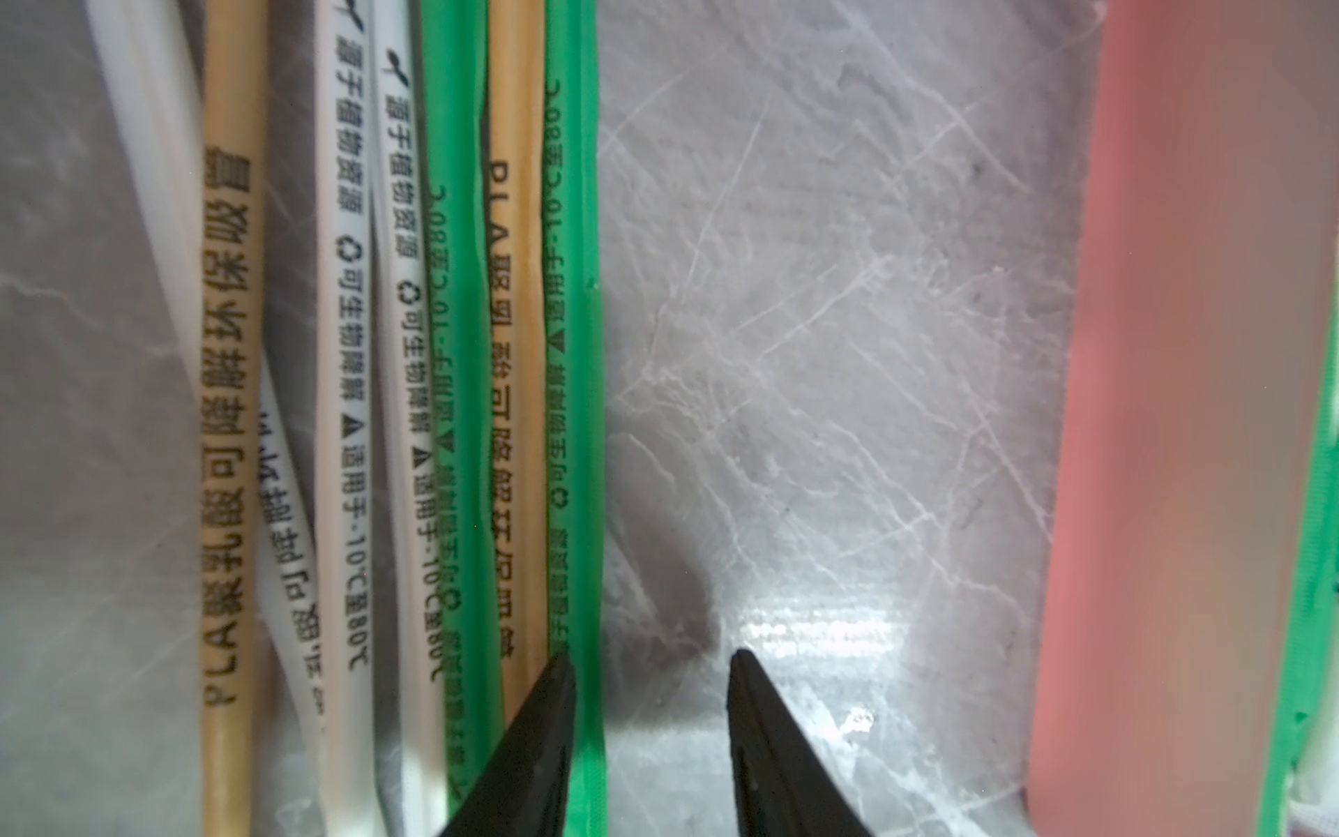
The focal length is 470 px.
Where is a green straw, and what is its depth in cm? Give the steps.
Location: (577, 364)
Opposite edges: (547, 418), (603, 418)
Apparent size = 603 − 547 = 56 px
Physical size ≈ 1.1 cm
Distance = focal length × physical size / apparent size = 470 × 1.1 / 56 = 9.2 cm
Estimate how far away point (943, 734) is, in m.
0.111
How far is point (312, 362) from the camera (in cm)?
9.3
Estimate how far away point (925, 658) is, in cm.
10.9
